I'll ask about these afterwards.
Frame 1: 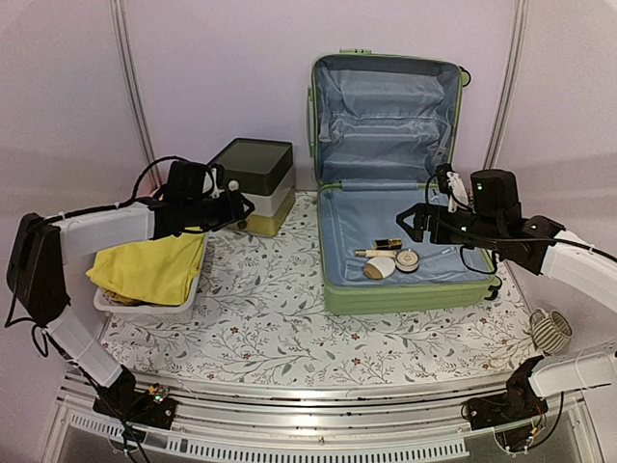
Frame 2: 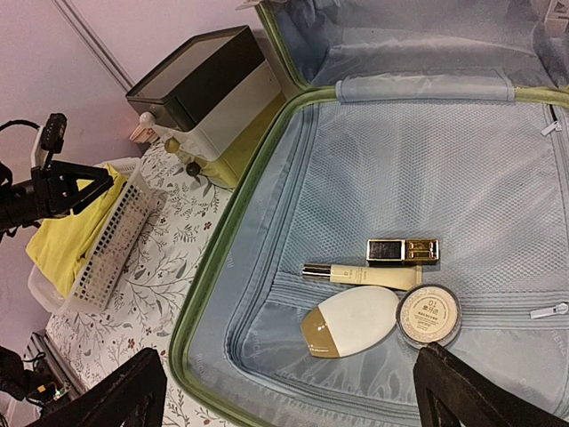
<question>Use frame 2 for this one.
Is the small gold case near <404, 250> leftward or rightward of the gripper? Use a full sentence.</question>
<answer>Measured against the claw, the small gold case near <404, 250> lies right.</answer>
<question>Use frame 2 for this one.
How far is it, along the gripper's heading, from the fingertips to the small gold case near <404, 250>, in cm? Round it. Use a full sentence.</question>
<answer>The along-axis distance from the fingertips to the small gold case near <404, 250> works out to 18 cm.</answer>
